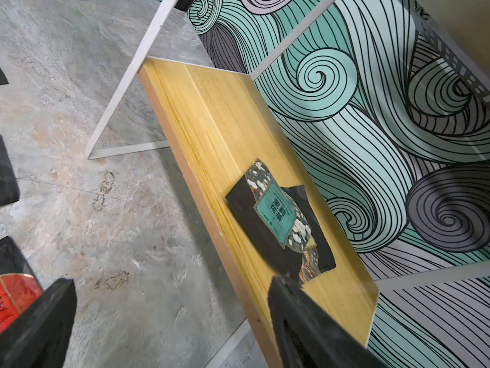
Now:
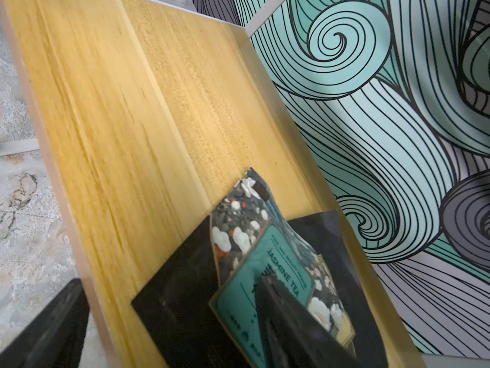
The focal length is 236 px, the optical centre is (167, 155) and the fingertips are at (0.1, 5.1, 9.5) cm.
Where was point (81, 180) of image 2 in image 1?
[189, 152]
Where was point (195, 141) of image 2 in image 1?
[230, 140]
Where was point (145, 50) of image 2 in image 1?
[201, 94]
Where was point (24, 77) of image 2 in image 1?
[162, 110]
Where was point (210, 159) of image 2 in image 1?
[238, 150]
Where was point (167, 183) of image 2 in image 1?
[220, 159]
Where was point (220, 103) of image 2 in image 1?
[240, 122]
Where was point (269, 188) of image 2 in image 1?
[268, 168]
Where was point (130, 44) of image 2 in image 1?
[195, 92]
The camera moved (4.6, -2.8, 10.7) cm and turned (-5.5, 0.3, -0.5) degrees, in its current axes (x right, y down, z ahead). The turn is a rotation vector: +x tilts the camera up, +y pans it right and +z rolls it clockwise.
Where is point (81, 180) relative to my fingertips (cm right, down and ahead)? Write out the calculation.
Same point in image 1: (189, 152)
Lens distortion: small
With the camera's turn undone = (189, 152) rotated by (5.5, -0.3, 0.5) degrees = (188, 129)
Parallax in x = 188 − 81 = 107 px
Pixels from centre = 188 − 167 = 21 px
Depth = (focal length × move right − pixels from centre × move ahead) / parallax = (236 × 4.6 − 21 × 10.7) / 107 = (1085.6 − 224.7) / 107 = 860.9 / 107 = 8.0 cm
Right of the camera = (x − centre x) × depth / focal length = (81 − 167) × 8.0 / 236 = -2.9 cm
Down from the camera = (y − centre y) × depth / focal length = (180 − 155) × 8.0 / 236 = 0.8 cm
Offset = (right, down, depth) − fingertips = (-2.9, 0.8, 8.0) − (0.1, 5.1, 9.5) = (-3.0, -4.3, -1.5) cm
Between the fingers? no
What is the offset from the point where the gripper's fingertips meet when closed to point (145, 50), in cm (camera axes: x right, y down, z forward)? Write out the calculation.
Same point in image 1: (201, 94)
Lens distortion: small
With the camera's turn undone = (201, 94) rotated by (5.5, -0.3, 0.5) degrees = (201, 70)
Parallax in x = 201 − 145 = 56 px
Pixels from centre = 201 − 167 = 34 px
Depth = (focal length × move right − pixels from centre × move ahead) / parallax = (236 × 4.6 − 34 × 10.7) / 56 = (1085.6 − 363.8) / 56 = 721.8 / 56 = 12.9 cm
Right of the camera ≈ -1.3 cm
Down from the camera ≈ -5.4 cm
Offset = (right, down, depth) − fingertips = (-1.3, -5.4, 12.9) − (0.1, 5.1, 9.5) = (-1.4, -10.5, 3.4) cm
Between the fingers? no
